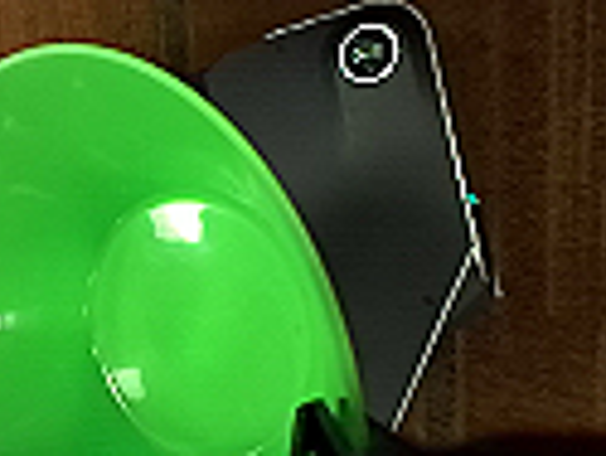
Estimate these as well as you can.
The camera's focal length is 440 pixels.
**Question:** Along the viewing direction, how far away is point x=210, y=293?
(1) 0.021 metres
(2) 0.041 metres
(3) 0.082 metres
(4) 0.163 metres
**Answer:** 4

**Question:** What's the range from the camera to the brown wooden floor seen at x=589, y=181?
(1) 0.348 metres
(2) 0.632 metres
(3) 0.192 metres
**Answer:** 2

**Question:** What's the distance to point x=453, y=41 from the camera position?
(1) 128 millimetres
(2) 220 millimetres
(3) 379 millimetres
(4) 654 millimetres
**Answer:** 4

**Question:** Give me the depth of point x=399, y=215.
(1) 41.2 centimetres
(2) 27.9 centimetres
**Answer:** 1

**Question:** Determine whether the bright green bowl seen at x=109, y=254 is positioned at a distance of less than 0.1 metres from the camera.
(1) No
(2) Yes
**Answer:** 1

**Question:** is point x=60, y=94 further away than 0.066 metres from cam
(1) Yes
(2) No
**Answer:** 1

